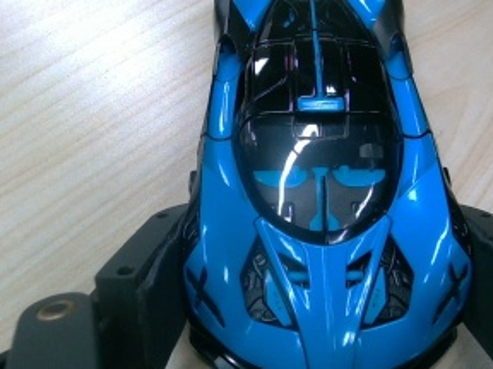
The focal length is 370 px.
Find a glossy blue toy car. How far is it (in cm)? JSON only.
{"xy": [326, 234], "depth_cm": 7.8}
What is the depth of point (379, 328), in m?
0.072
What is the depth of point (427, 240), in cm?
7.7
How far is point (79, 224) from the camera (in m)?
0.116
